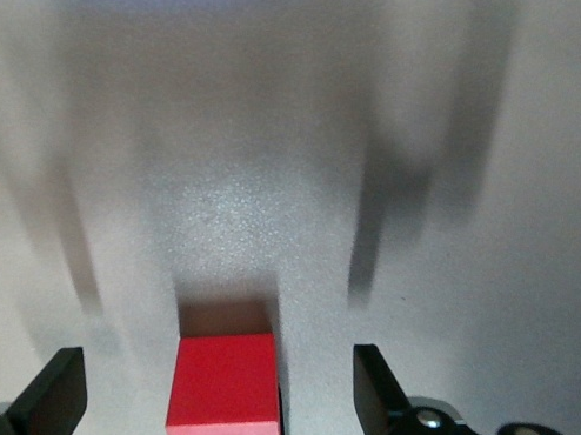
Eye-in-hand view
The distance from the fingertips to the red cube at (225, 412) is 0.026m.
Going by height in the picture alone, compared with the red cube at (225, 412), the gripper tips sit higher.
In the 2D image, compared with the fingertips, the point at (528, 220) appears higher.
